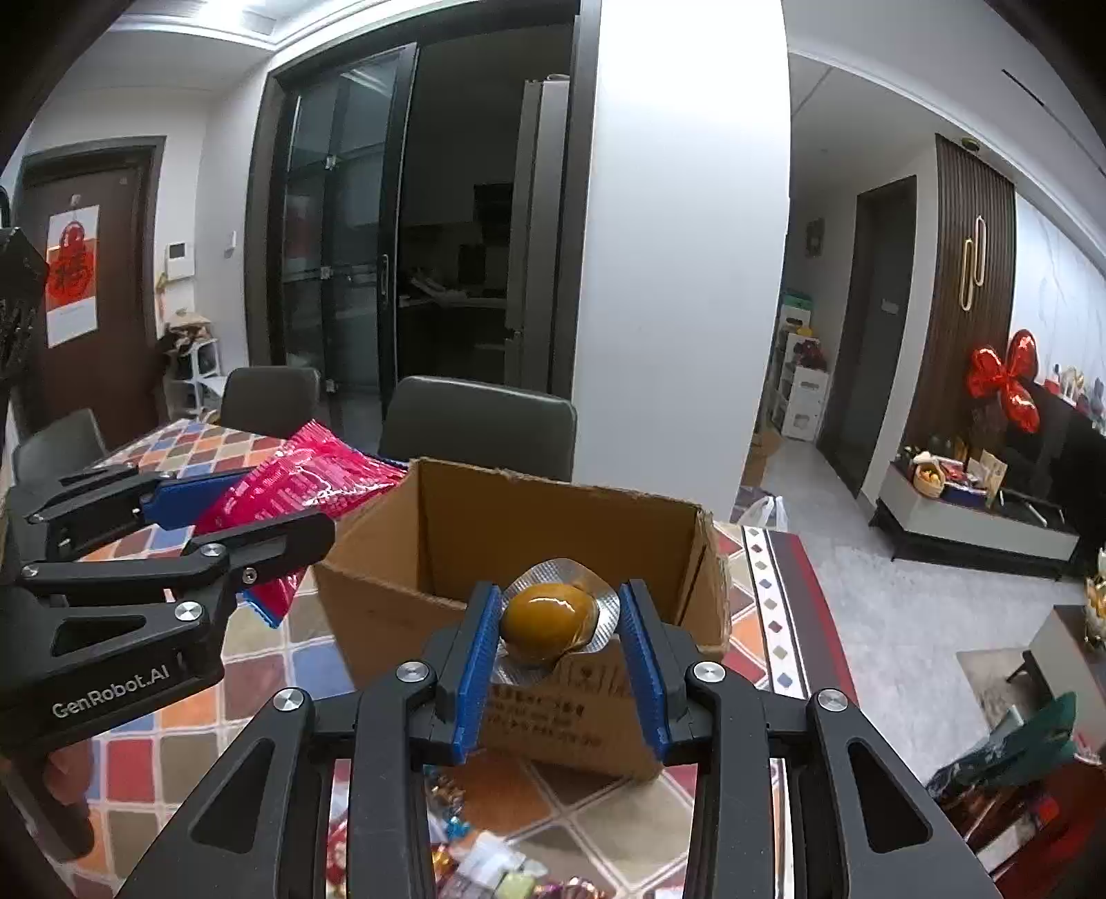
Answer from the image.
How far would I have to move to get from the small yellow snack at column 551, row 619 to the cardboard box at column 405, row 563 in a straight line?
25.7 centimetres
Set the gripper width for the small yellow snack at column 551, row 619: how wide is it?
2.6 centimetres
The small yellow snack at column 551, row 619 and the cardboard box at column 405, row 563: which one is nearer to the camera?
the small yellow snack
